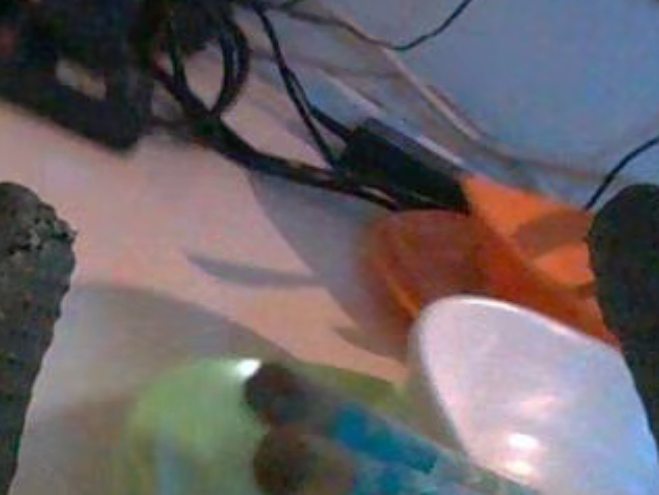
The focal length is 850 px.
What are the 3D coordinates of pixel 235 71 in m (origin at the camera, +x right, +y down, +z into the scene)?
(-0.051, -0.094, 0.444)

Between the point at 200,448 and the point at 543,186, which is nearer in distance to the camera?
the point at 200,448

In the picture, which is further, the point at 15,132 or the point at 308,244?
the point at 308,244

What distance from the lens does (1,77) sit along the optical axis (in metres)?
0.355

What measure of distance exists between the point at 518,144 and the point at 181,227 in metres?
0.294

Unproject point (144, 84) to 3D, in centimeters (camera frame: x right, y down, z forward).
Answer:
(-9.2, -8.0, 40.5)

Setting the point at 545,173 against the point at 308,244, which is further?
the point at 545,173

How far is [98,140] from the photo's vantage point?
0.379 meters

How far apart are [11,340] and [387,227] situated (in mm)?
369

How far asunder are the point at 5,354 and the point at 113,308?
20.1 cm

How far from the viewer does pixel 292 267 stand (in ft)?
1.251

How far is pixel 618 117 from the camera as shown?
55.0cm

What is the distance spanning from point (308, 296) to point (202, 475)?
162 millimetres

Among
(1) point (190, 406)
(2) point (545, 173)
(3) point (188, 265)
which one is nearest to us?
(1) point (190, 406)

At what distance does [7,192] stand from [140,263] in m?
0.226

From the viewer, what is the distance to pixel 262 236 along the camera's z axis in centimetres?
39.5

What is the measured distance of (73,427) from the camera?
0.217 m

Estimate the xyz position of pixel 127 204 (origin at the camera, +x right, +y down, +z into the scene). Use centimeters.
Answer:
(-8.5, -1.8, 34.8)

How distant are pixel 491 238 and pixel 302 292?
0.286 ft

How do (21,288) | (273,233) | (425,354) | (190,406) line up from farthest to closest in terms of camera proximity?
(273,233), (190,406), (425,354), (21,288)

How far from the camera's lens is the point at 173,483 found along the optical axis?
19.9 cm

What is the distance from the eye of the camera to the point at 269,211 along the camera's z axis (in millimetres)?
422

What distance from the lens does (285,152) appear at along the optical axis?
1.696 ft
